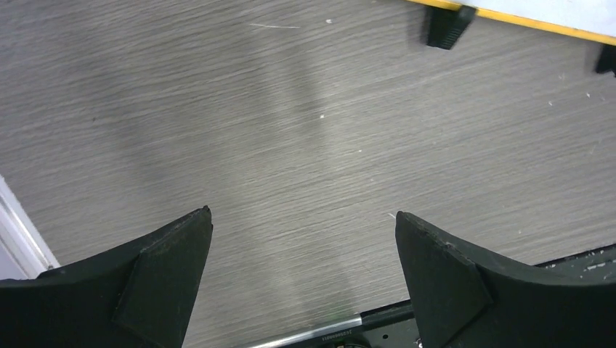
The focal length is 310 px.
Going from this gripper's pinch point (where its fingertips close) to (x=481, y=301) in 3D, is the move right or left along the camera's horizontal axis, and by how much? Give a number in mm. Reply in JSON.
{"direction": "right", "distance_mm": 44}

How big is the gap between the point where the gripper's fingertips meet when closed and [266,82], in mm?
141

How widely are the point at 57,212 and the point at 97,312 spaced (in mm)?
271

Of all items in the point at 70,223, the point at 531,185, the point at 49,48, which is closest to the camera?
the point at 49,48

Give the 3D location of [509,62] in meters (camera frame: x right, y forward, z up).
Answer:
(0.169, 0.260, 0.095)

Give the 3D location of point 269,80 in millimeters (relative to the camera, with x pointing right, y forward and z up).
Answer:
(-31, 250, 77)

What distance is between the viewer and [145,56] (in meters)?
0.237

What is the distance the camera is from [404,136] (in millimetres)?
275

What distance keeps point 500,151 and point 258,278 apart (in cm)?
26.1

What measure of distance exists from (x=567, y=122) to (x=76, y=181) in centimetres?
43.9

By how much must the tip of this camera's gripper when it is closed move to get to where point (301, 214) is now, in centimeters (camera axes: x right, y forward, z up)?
(-0.4, 14.4, -1.9)

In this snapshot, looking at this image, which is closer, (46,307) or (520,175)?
(46,307)

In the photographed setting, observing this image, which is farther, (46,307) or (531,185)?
(531,185)

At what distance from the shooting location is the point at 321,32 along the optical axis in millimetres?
241

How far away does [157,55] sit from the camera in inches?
9.34

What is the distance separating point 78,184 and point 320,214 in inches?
8.37

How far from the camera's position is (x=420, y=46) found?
0.821 feet

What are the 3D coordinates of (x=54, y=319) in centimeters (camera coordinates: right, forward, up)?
(-4.7, 5.7, -2.6)

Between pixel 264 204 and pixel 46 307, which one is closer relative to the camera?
pixel 46 307

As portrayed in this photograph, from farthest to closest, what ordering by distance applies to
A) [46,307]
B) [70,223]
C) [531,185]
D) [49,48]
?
[531,185]
[70,223]
[49,48]
[46,307]

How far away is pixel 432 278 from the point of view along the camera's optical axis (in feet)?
0.339

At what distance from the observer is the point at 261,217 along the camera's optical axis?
291mm

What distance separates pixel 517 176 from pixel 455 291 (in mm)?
267

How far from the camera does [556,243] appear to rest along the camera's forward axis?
1.082 ft

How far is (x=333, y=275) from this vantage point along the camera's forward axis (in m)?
0.321

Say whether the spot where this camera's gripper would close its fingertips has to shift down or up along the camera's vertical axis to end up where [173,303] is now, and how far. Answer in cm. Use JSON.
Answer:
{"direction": "down", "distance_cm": 2.5}

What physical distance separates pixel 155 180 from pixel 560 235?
406 mm
